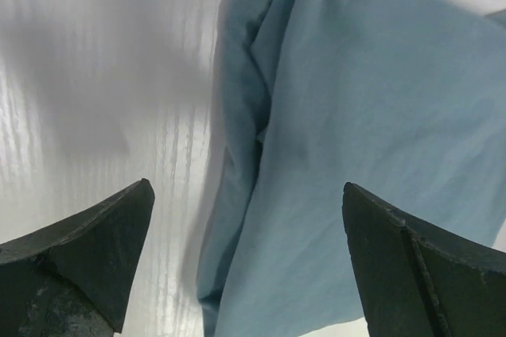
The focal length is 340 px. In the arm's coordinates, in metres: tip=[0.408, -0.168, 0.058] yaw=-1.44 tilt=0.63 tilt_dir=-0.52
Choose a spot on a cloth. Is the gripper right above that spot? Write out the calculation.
Cloth: at (389, 90)
Going straight down, the gripper lands at: (211, 151)
Error right in the picture ≈ 0.101 m
Error up in the picture ≈ 0.030 m
Picture right, in the arm's axes = (cos(yaw), sin(yaw)) = (cos(-1.44), sin(-1.44)) = (0.130, -0.991)
Picture up, in the arm's axes = (-sin(yaw), cos(yaw)) = (0.991, 0.130)
Move = error right · picture right + error up · picture up = 0.101 · (0.130, -0.991) + 0.030 · (0.991, 0.130) = (0.043, -0.096) m
Goal = tip + move = (0.408, -0.168) + (0.043, -0.096) = (0.451, -0.264) m
Length of the move = √(0.043² + (-0.096)²) = 0.105 m
Lined up (within 0.02 m)? 0.105 ≥ 0.02, so no
